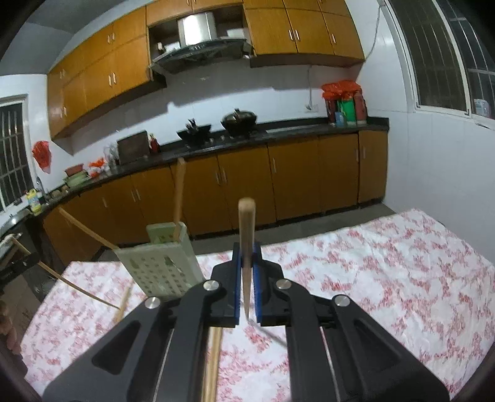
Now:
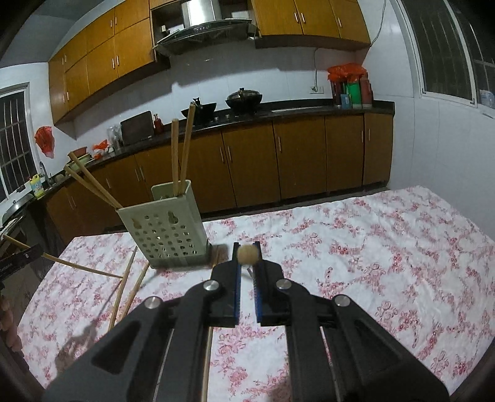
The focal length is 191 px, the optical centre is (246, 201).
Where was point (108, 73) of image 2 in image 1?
[105, 90]
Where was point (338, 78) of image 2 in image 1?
[332, 96]
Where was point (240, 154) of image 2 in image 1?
[235, 176]
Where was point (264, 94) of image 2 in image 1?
[258, 114]
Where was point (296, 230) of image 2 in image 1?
[290, 265]
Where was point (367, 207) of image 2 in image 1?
[361, 238]
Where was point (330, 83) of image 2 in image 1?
[325, 101]
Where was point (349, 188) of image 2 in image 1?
[344, 207]
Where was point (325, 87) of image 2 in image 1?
[319, 105]
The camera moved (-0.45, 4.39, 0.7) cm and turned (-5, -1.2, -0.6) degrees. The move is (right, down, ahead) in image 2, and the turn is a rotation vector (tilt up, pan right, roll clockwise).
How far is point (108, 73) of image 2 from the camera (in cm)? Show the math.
In image 1: (105, 90)
Lens distortion: too large to triangulate
Depth ≈ 111.7 cm
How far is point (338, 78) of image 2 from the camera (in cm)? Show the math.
In image 1: (332, 96)
Lens distortion: too large to triangulate
Depth ≈ 141.6 cm
